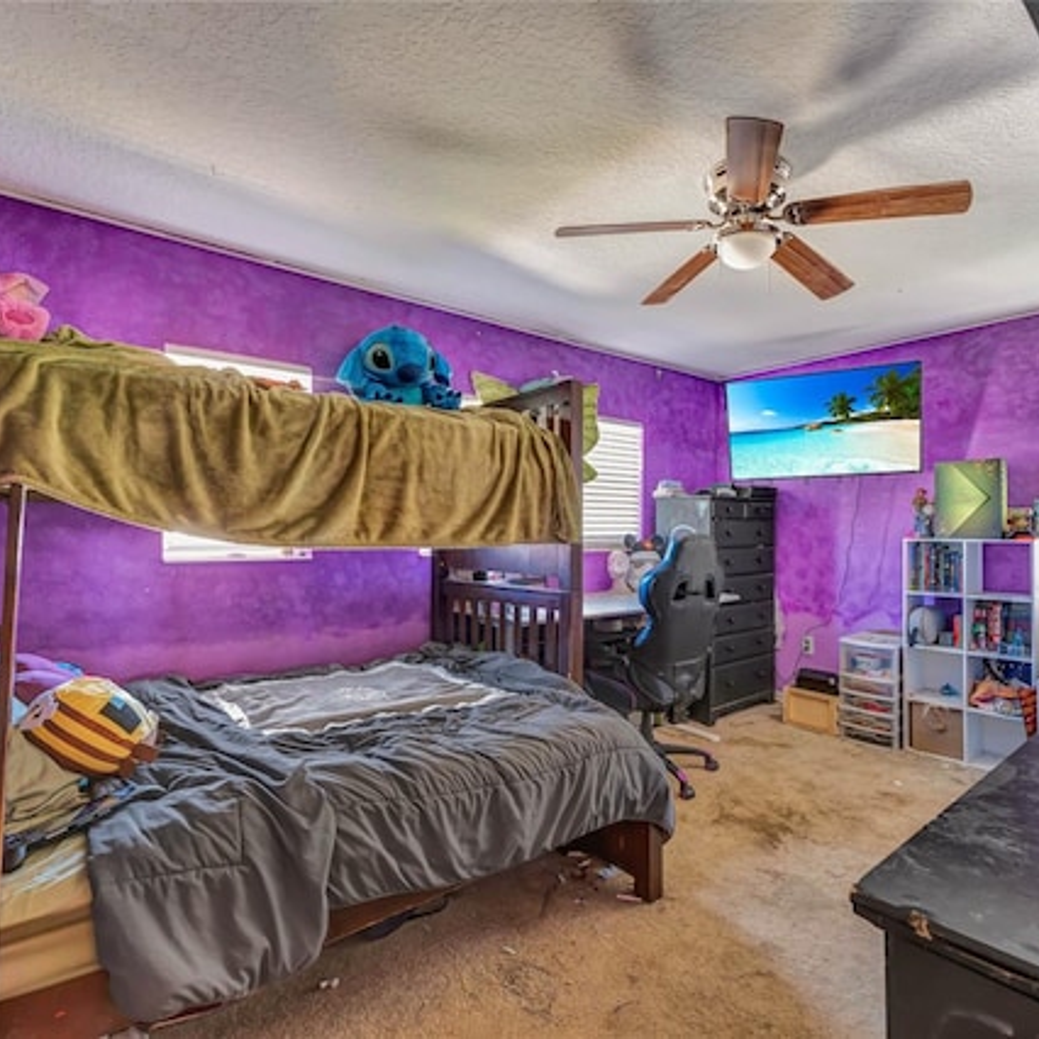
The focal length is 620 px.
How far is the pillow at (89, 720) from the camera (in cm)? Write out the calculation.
Edge pixels: (18, 726), (158, 726)
Real size ~ 35.1 cm
Size in the image = 158 - 18 = 140 px
Distance from the camera = focal length * real size / size in the image = 620 * 35.1 / 140 = 155.4 cm
